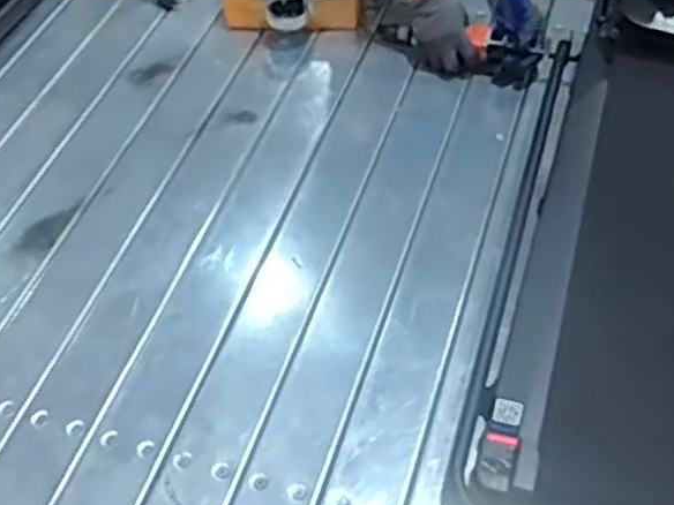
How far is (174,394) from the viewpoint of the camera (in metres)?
1.139

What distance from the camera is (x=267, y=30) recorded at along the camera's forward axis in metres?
1.647

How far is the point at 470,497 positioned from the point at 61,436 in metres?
0.525

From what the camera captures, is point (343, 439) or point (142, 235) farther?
point (142, 235)

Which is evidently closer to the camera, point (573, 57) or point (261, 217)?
point (261, 217)

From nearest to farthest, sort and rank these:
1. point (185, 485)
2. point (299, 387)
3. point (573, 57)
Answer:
1. point (185, 485)
2. point (299, 387)
3. point (573, 57)

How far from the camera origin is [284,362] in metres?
1.181

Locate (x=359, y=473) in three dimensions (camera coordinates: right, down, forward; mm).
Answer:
(28, 281, 1072)

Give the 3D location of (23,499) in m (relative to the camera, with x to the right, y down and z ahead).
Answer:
(-0.383, 0.302, 1.026)

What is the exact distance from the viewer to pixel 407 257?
4.297 feet

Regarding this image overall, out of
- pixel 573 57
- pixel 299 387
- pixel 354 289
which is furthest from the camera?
pixel 573 57

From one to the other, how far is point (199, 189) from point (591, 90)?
0.668 m

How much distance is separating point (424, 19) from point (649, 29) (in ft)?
1.245

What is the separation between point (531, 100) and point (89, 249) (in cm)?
79.1

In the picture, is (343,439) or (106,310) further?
(106,310)

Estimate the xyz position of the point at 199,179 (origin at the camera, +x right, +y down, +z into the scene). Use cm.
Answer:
(-22.6, -11.8, 141.4)

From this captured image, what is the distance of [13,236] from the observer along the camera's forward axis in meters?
1.349

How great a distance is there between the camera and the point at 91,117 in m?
1.526

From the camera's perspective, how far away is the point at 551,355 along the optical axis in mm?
1097

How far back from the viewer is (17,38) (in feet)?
5.426

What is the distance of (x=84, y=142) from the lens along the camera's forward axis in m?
1.483

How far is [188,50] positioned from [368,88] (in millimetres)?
353

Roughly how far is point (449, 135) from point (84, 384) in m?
0.748
